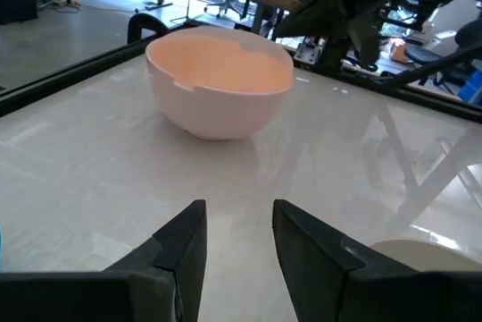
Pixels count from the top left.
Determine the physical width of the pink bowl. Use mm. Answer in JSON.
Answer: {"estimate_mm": 161}
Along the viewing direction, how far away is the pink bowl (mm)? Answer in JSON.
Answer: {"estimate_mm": 421}
